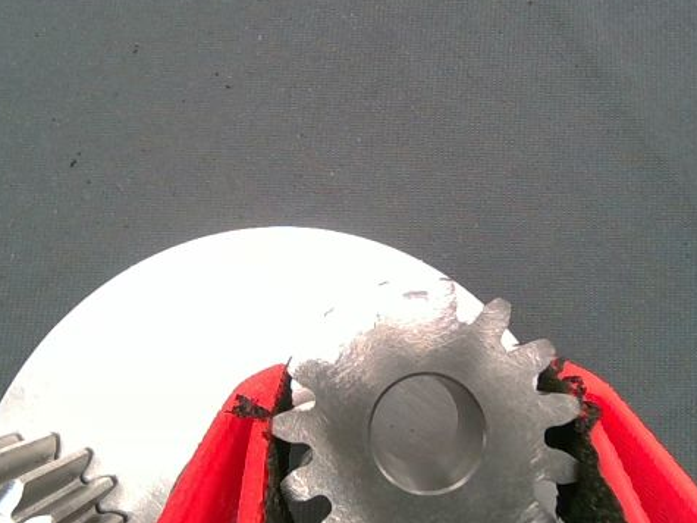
[request] Does the spot at pixel <242, 115> lie farther from the camera than the spot at pixel <618, 403>? (Y/N)
[reply] Y
[request] From this vantage point, how far off is the spot at <429, 454>? In meters, please.
[reply] 0.078
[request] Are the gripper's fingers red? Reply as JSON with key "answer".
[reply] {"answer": "yes"}
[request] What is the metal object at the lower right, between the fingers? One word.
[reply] gear
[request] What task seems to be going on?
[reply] assembling gears
[request] Range to the spot at pixel <355, 199>? In meters, please.
[reply] 0.137
[request] i need the depth for the plate at <187, 328>
In meters, please.
[reply] 0.129
